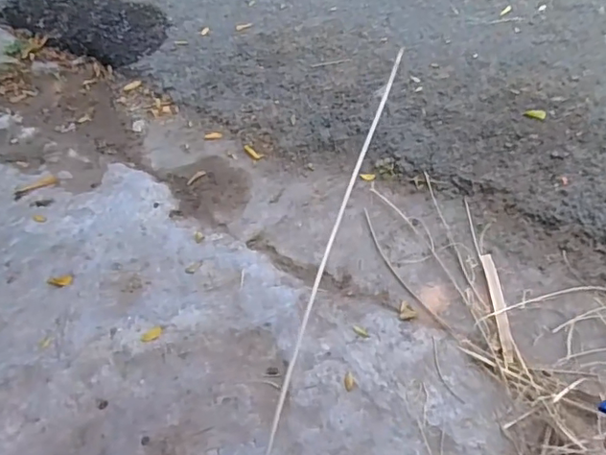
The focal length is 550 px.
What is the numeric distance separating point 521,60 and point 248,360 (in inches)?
49.03

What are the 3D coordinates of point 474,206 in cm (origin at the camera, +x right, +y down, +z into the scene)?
(42.1, -5.1, 134.7)

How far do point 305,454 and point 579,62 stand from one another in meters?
1.419

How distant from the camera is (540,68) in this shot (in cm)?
166.3

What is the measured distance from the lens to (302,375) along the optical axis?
1.091 meters

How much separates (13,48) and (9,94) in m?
0.227

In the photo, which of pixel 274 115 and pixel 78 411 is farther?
pixel 274 115

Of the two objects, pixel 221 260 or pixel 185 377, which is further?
pixel 221 260

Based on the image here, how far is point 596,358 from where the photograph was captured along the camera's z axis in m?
1.074

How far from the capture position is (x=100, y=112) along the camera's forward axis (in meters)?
1.861

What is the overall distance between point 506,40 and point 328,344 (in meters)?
1.225

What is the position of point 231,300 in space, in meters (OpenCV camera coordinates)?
(-0.165, 0.169, 1.262)

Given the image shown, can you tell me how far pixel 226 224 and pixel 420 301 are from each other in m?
0.551

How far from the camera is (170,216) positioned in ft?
4.882

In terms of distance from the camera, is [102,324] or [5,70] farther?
[5,70]

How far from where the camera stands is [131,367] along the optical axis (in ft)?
3.766

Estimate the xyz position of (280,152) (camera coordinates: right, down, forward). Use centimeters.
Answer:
(-6.5, -21.8, 158.5)

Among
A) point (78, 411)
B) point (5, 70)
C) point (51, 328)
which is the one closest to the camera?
point (78, 411)

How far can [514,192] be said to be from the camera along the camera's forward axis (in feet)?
4.367

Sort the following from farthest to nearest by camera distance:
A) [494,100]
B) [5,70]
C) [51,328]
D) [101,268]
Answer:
1. [5,70]
2. [494,100]
3. [101,268]
4. [51,328]

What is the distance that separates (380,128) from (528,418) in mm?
857

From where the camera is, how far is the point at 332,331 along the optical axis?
3.866 ft

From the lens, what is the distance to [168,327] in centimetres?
120.8
